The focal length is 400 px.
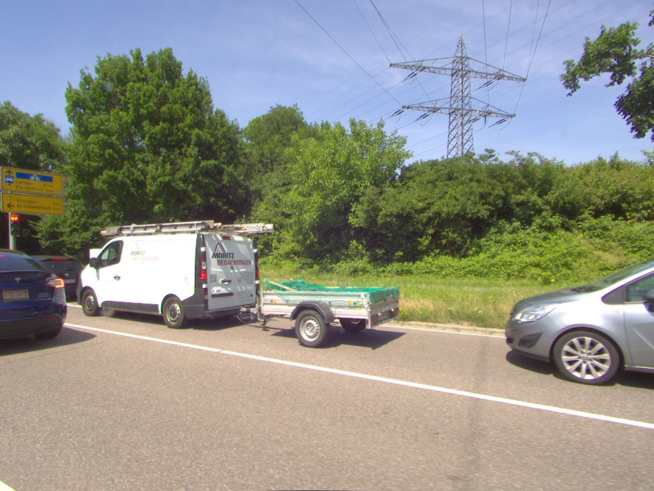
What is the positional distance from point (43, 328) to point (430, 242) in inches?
625

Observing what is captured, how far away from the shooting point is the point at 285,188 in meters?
27.4

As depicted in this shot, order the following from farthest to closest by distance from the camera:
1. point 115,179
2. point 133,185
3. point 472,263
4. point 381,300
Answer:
point 133,185
point 115,179
point 472,263
point 381,300

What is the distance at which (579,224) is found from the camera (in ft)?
60.1

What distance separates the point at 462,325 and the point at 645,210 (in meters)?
14.8

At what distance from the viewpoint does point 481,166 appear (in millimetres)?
18983

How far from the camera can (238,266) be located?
28.4 ft

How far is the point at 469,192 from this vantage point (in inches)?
704

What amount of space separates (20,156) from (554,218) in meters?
43.3

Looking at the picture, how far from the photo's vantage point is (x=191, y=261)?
311 inches

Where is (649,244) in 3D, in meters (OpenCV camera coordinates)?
(12.25, -0.01, 15.87)

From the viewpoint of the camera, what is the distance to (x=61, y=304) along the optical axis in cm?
654

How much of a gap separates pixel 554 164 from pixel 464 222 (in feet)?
15.4

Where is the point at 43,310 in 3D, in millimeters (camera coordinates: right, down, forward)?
(-4505, 989, 6152)

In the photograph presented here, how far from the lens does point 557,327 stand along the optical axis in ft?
16.3

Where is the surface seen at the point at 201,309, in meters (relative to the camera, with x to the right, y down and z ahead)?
(-2.47, 1.22, 7.79)

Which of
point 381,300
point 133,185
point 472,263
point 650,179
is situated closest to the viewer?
point 381,300

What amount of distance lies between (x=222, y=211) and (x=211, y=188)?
6.42ft

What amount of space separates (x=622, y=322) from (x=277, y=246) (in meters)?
21.5

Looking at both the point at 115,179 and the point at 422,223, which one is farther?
the point at 115,179

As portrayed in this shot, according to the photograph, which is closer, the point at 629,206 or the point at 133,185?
the point at 629,206

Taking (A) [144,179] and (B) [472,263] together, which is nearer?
(B) [472,263]

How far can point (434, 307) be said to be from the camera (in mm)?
8949
